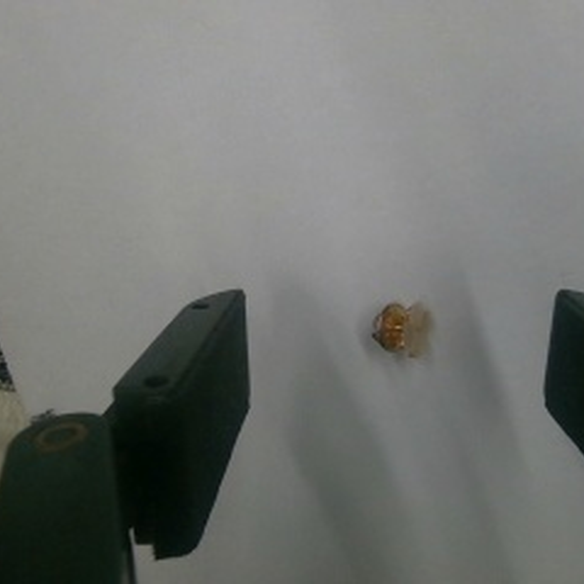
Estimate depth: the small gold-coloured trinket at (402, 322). about 12.3 centimeters
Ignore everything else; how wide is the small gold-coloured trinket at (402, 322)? about 1.3 centimeters
